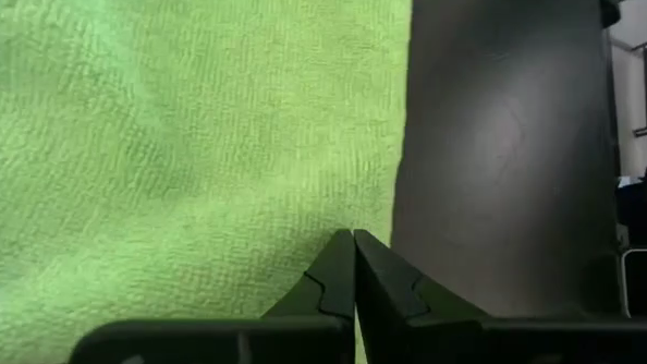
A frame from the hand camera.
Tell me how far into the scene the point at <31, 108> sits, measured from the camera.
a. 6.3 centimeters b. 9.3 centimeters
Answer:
b
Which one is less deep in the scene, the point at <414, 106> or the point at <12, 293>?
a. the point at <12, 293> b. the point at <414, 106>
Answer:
a
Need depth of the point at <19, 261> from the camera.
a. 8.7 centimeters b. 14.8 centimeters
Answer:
a
